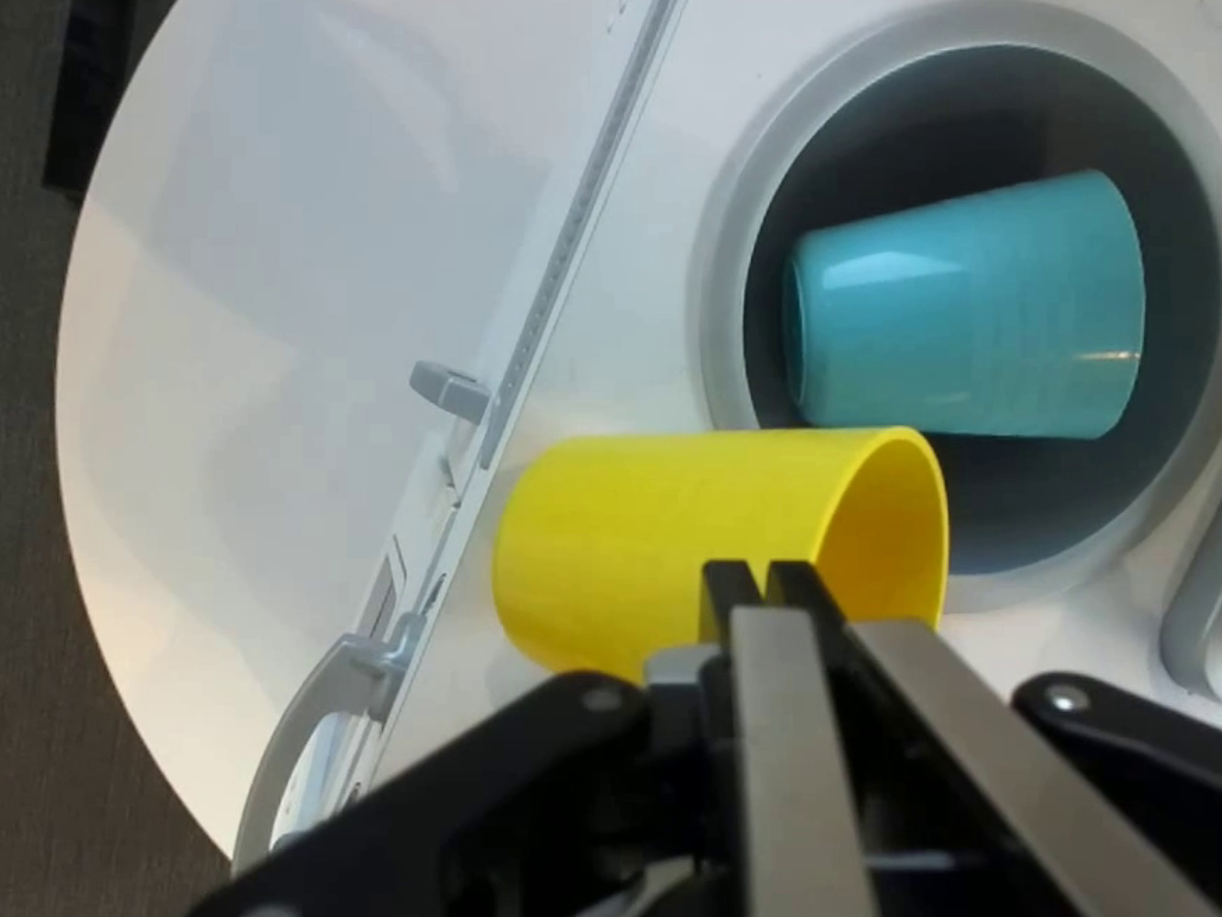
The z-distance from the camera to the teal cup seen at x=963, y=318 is 10.7 inches.
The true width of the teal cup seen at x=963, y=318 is 2.5 inches.
